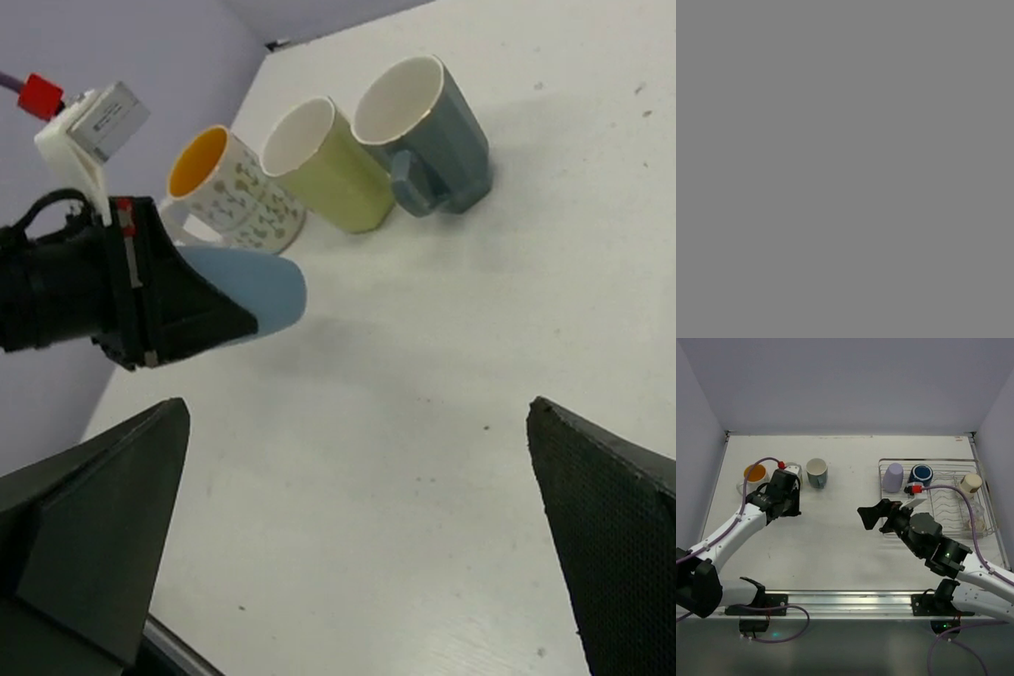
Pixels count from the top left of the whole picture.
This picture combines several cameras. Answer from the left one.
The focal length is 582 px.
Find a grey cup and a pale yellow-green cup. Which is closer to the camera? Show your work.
Grey cup: at (428, 133), depth ≈ 40.6 cm
Pale yellow-green cup: at (335, 162), depth ≈ 47.1 cm
Comparison: 40.6 < 47.1
Closer: grey cup
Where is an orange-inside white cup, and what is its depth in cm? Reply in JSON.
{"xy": [222, 190], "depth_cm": 54.3}
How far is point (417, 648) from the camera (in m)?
0.361
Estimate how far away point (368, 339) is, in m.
0.494
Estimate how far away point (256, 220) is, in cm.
58.0
